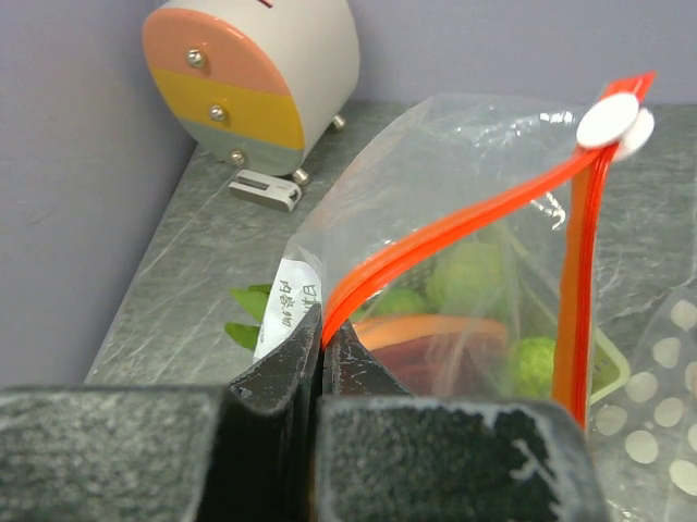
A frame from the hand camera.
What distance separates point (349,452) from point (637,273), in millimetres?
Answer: About 580mm.
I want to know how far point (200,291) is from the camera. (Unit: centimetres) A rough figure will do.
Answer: Estimated at 56cm.
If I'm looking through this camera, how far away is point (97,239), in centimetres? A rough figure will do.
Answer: I'd estimate 55cm.
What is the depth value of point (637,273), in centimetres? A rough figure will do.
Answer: That's 50cm.
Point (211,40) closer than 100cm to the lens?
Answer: Yes
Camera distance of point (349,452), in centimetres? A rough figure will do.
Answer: That's 3cm.
